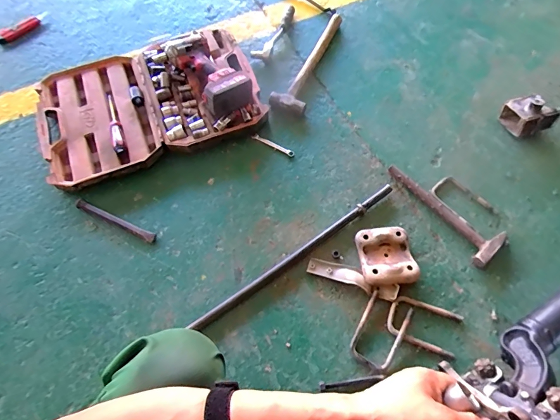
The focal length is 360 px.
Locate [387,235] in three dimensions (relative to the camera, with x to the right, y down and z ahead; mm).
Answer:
(245, 59, 822)

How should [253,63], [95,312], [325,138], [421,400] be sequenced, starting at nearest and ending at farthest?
[421,400]
[95,312]
[325,138]
[253,63]

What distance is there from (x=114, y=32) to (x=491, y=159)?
119.8cm

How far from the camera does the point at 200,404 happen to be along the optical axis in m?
0.304

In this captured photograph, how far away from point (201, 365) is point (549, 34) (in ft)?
4.346

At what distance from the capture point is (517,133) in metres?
0.926

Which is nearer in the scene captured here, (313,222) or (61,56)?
(313,222)

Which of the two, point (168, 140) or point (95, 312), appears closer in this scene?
point (95, 312)

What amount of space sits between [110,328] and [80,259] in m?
0.185

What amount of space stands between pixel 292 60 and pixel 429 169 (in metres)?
0.514

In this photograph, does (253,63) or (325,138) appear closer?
(325,138)

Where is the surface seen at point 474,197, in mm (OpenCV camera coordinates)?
(469, -31, 866)

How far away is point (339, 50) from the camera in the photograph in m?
1.074

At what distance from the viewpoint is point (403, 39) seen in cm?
109.3

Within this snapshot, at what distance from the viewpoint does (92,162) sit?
93.2 cm

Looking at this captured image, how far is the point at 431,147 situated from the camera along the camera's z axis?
946 mm

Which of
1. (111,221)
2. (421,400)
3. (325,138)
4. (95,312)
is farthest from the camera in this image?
(325,138)

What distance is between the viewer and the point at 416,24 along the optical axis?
1.118 metres

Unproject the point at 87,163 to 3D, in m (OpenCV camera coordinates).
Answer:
(-0.500, -0.121, 0.931)

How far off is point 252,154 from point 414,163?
1.384 feet

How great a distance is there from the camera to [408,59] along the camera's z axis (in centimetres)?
106.8

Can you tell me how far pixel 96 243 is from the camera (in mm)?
851

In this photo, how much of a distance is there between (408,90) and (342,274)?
22.84 inches
